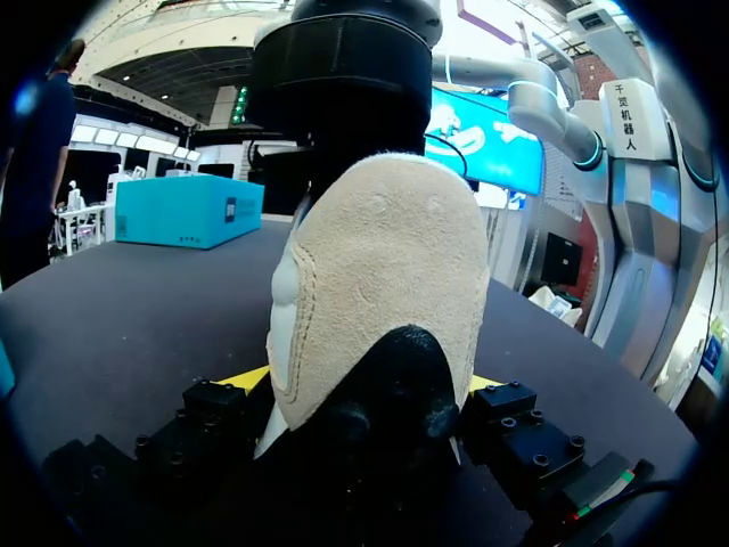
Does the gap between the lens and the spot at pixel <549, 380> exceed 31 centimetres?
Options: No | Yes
No
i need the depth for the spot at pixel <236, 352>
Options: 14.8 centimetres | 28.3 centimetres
14.8 centimetres
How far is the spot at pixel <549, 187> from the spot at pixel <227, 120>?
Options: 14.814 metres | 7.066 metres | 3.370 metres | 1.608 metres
7.066 metres
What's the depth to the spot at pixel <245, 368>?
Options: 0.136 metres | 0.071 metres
0.136 metres
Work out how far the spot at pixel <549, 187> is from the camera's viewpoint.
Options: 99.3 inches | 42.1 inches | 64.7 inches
64.7 inches
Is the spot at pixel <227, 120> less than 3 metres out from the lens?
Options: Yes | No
No
